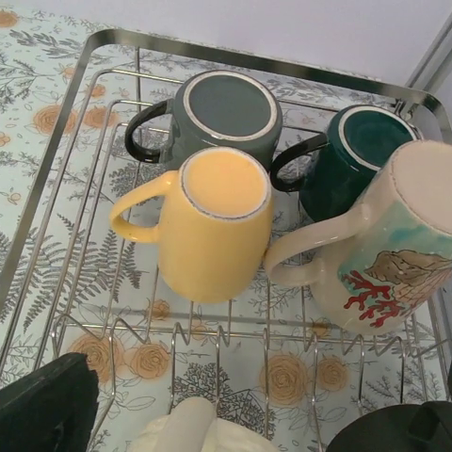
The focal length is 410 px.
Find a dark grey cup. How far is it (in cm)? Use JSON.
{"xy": [226, 113], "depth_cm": 29.9}
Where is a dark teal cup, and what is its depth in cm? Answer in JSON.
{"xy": [353, 160], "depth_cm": 30.9}
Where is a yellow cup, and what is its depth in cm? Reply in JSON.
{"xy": [214, 221], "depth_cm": 23.6}
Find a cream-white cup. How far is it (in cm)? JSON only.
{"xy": [198, 428], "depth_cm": 16.7}
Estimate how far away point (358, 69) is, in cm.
54.0
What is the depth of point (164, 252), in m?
0.29
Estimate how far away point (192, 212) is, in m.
0.24
